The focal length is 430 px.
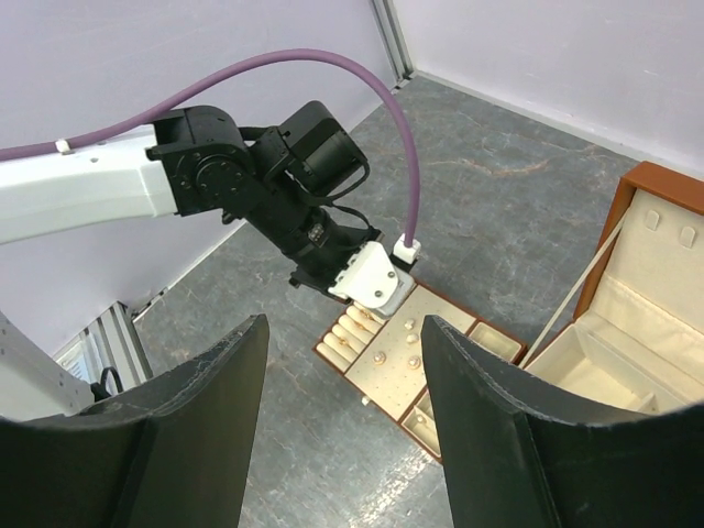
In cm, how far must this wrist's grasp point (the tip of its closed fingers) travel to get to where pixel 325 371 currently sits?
43.1

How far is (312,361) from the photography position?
578 mm

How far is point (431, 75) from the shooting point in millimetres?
812

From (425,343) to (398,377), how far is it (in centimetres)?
36.4

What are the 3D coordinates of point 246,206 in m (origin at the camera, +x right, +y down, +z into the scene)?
(-0.084, -0.048, 0.349)

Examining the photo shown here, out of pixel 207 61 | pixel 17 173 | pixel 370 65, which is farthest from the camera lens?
pixel 370 65

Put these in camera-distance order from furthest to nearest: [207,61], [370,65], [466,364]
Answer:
[370,65] → [207,61] → [466,364]

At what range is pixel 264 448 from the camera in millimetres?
536

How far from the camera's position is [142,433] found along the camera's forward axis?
0.197 ft

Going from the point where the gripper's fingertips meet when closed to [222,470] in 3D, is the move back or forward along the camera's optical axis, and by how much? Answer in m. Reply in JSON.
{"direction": "back", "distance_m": 0.053}

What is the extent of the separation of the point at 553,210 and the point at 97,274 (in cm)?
74.8

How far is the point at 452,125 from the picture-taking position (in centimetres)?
71.6

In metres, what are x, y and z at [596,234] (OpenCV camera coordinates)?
(0.300, -0.037, 0.520)

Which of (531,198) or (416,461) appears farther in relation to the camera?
(531,198)

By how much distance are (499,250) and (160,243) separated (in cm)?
59.8

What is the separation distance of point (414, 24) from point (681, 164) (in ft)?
1.61

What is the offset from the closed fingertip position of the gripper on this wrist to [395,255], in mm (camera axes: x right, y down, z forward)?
(40, -29, 216)

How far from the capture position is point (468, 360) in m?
0.10

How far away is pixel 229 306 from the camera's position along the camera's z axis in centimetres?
69.0

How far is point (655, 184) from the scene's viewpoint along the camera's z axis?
0.29m

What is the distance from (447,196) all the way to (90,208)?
47.3cm

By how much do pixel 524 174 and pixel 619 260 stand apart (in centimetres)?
27.8

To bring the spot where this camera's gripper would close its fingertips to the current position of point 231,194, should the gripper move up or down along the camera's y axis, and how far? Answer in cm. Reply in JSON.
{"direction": "up", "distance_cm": 7.6}

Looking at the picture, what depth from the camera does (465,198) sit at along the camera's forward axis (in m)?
0.62

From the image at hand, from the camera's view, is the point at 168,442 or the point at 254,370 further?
the point at 254,370

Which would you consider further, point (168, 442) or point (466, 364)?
point (466, 364)

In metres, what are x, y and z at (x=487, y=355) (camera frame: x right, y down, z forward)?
(0.033, 0.022, 0.103)
